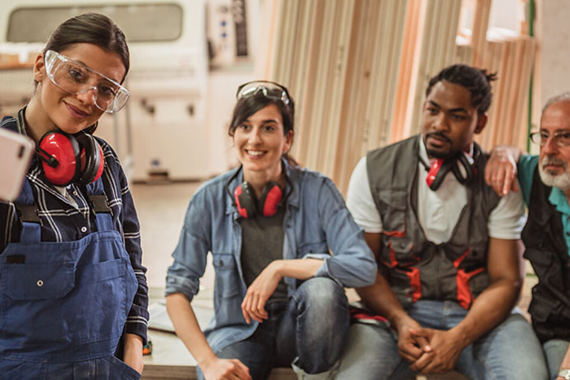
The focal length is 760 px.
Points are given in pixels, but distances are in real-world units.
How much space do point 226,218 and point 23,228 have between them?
1.08m

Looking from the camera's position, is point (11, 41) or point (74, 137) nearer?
point (74, 137)

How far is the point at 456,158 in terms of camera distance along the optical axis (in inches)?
106

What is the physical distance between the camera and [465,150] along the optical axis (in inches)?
107

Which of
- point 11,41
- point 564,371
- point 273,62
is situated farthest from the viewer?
point 11,41

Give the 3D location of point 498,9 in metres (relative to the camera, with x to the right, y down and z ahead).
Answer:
(2.06, -1.74, 7.38)

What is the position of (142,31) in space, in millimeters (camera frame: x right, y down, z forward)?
(-1303, -1443, 6988)

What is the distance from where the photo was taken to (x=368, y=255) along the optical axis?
247 cm

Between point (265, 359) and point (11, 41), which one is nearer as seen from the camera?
point (265, 359)

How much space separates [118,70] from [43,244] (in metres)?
0.41

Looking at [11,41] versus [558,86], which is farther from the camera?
[11,41]

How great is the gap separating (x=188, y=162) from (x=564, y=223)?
16.8ft

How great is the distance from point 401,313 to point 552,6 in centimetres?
207

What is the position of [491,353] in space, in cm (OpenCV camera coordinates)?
(67, 53, 248)

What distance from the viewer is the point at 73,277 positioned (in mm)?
1550

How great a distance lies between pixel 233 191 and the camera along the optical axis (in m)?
2.56

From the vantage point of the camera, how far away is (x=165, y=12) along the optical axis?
7030 millimetres

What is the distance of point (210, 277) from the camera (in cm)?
442

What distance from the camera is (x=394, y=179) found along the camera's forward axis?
2.70 metres

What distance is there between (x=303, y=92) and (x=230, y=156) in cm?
388

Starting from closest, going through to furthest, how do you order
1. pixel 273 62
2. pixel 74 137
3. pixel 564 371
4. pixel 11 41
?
pixel 74 137 < pixel 564 371 < pixel 273 62 < pixel 11 41

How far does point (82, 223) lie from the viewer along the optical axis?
1.61 meters

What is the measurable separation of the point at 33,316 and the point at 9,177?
0.47 m
